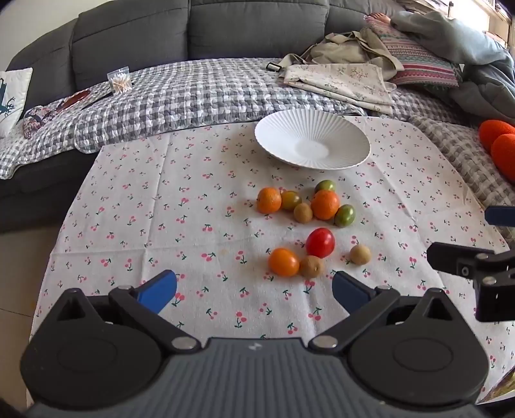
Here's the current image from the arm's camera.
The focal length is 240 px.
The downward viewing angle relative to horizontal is 48 degrees.
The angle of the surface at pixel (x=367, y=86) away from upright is 74 degrees.
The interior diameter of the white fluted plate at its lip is 0.194 m.
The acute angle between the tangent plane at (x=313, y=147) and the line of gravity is 88 degrees.
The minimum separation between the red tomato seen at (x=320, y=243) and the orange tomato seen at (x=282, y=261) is 0.019 m.
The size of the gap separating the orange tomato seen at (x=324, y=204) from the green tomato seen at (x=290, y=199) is 0.016 m.
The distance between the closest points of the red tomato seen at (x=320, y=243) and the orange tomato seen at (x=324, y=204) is 0.036 m.
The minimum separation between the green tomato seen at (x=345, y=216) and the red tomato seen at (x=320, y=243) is 0.038 m.
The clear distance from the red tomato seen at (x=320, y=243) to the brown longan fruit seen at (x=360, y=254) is 0.023 m.
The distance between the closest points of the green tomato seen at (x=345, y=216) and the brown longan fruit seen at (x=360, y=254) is 0.040 m.
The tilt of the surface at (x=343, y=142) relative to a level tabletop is 26 degrees.
